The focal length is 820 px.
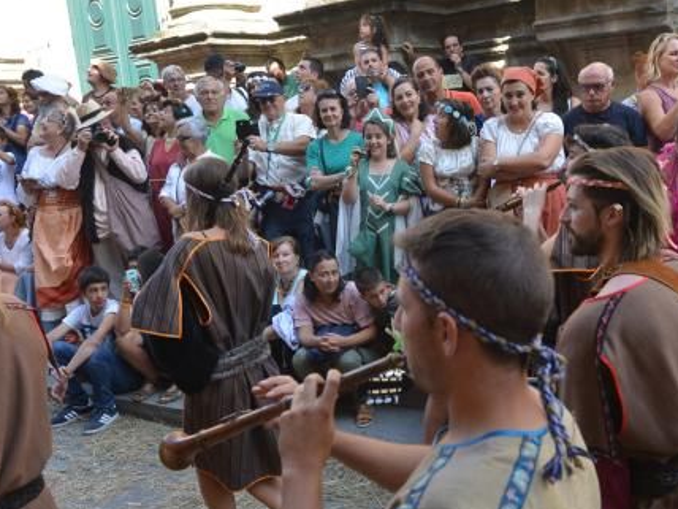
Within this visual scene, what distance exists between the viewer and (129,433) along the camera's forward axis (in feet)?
20.6

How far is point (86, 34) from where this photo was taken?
15755 mm

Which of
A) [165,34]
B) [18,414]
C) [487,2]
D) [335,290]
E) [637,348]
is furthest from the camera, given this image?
[165,34]

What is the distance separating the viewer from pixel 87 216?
7.29 m

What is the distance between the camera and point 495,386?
4.41ft

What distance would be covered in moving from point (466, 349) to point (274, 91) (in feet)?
19.5

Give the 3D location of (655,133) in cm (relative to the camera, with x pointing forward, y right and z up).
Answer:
(494, 196, 74)

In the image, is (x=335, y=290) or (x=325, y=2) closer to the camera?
(x=335, y=290)

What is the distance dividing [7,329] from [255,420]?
3.75 ft

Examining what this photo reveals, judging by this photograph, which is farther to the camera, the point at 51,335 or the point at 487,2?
the point at 487,2

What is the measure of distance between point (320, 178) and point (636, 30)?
2.92 meters

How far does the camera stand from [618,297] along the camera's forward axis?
205 centimetres

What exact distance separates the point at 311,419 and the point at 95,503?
4.07 metres

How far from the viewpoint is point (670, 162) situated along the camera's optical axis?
4.34 m

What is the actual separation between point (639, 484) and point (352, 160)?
425 centimetres

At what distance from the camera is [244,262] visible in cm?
383

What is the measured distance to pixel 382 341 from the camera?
5643 millimetres

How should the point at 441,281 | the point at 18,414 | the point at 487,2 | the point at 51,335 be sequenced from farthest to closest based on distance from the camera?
the point at 487,2
the point at 51,335
the point at 18,414
the point at 441,281

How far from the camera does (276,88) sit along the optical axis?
7147mm

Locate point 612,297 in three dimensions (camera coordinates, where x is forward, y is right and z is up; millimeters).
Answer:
(2060, 707, -111)

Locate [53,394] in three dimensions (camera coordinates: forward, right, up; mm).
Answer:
(6840, -2303, -1136)

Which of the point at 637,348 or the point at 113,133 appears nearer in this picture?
the point at 637,348

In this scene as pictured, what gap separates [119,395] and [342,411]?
2.08m
